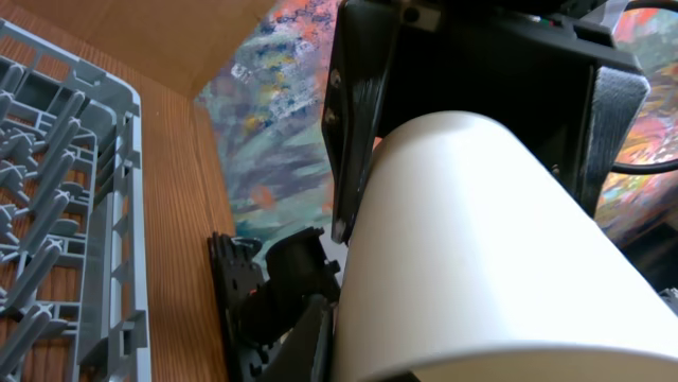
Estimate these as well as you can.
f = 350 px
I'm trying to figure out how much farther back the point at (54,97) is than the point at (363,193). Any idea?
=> 0.300 m
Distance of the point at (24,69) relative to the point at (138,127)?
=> 0.132 m
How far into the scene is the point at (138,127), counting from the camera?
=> 0.396 m
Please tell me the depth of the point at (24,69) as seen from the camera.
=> 0.378 m
